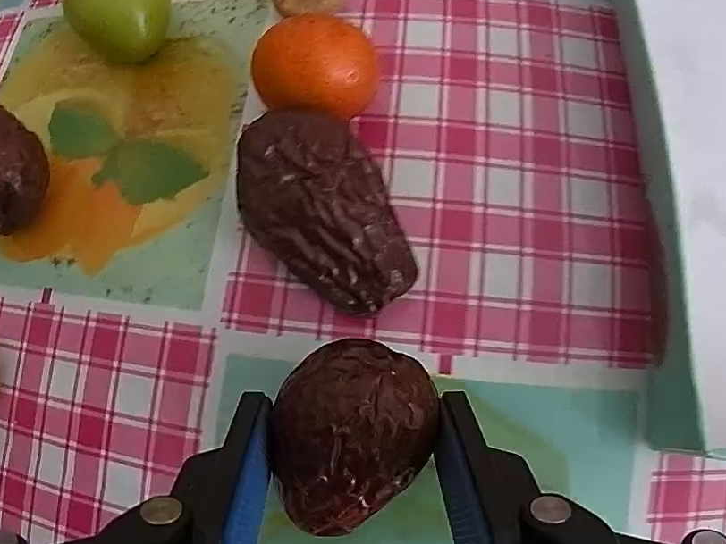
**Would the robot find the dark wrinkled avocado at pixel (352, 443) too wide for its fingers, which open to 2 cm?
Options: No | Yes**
Yes

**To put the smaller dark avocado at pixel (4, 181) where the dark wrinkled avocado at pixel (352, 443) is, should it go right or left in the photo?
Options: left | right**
right

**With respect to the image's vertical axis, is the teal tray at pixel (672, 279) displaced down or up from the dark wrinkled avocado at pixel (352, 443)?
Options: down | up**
up

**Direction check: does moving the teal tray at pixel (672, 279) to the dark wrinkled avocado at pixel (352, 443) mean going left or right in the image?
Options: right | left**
left

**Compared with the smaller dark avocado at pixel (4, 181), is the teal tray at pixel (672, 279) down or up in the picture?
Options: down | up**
down

